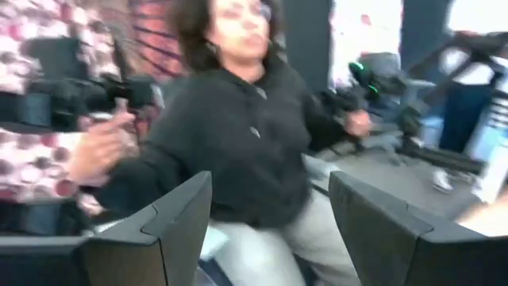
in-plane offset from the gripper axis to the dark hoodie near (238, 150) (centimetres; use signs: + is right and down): [-3.8, 13.1]
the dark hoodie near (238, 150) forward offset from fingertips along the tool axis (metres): 0.354
